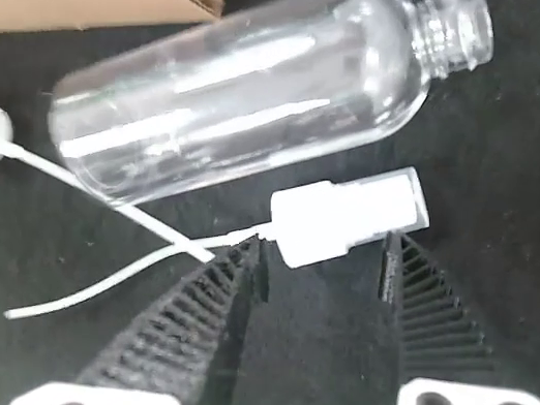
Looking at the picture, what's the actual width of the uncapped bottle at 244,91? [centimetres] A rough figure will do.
Approximately 4 cm.
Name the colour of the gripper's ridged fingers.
Black
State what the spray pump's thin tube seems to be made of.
It seems to be made of plastic.
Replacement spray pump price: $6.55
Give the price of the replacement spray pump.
$6.55
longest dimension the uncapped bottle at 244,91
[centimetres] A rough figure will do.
Approximately 11 cm.
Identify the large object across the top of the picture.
It is a clear, empty bottle without a cap.
